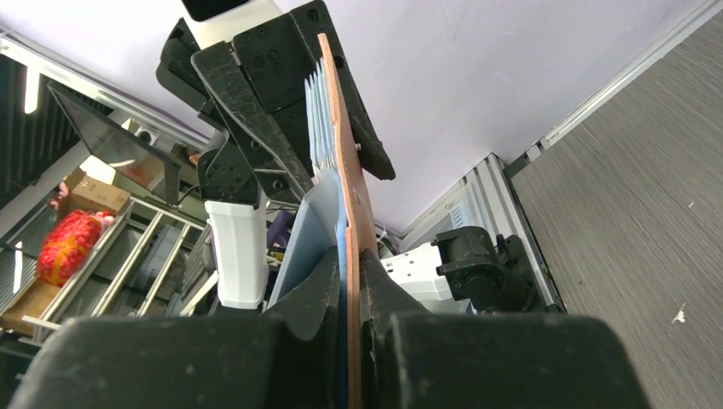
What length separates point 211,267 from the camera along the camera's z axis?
644 millimetres

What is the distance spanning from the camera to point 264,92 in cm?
21.1

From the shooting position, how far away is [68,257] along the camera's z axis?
3154 millimetres

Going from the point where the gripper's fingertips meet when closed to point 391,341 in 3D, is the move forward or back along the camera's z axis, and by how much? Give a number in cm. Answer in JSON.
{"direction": "back", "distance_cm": 11.5}

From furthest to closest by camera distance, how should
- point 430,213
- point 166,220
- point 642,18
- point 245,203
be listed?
point 166,220
point 430,213
point 642,18
point 245,203

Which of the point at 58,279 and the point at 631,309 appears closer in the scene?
the point at 631,309

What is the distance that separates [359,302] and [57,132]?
4778 mm

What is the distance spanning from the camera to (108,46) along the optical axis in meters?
0.598

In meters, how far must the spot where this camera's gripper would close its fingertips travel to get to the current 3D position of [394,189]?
0.656

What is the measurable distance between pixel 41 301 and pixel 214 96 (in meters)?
3.992

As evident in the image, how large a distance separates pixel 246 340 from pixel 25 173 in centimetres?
480.8

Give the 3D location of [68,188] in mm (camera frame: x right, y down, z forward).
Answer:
(-2789, -198, 3528)

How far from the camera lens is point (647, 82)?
49.5 cm

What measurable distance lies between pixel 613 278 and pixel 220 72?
45.5 centimetres

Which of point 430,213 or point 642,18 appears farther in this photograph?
point 430,213

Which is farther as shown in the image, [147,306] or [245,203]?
[147,306]

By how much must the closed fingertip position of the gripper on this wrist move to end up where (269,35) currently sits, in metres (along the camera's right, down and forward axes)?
(-0.048, -0.120, 0.065)

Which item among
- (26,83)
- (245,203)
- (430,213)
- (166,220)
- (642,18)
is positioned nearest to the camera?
(245,203)

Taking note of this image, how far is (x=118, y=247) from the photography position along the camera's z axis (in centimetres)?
371.2

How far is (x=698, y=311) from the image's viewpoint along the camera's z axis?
34.1 centimetres

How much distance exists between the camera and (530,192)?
58.7cm

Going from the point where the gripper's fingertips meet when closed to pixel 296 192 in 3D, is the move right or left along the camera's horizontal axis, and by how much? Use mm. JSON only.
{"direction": "left", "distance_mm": 32}

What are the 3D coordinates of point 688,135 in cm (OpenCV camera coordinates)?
(38.0, -8.4, 41.8)

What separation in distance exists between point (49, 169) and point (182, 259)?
165.4 cm

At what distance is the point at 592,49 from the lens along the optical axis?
1.901 ft

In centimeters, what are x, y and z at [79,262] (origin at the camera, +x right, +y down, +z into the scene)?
(-247.0, 47.9, 325.0)

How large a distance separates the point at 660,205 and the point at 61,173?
16.030 feet
